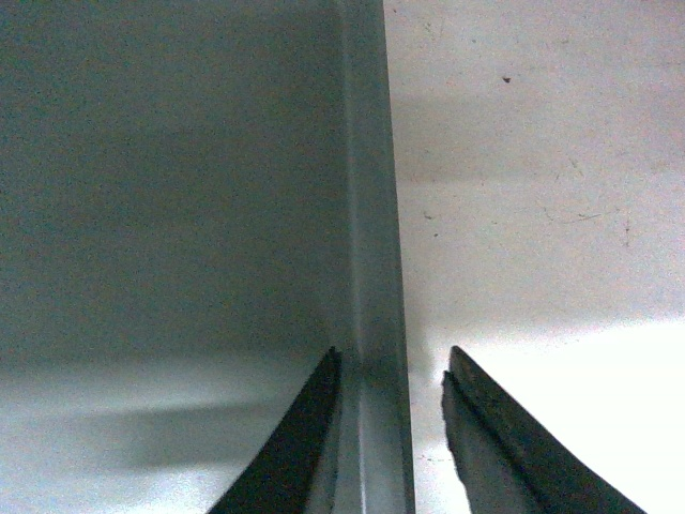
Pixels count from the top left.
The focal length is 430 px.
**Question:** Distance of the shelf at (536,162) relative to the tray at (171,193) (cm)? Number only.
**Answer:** 9.7

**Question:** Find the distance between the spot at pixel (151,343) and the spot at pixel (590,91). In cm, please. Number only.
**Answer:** 13.4

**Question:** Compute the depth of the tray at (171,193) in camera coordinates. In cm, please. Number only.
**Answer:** 10.9

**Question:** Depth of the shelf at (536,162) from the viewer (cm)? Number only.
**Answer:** 11.7

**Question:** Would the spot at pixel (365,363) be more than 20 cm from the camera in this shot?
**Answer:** No

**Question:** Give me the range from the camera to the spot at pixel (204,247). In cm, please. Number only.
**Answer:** 10.7

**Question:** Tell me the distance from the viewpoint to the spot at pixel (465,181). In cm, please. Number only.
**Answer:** 11.4

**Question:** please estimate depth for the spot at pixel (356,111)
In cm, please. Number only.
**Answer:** 10.9

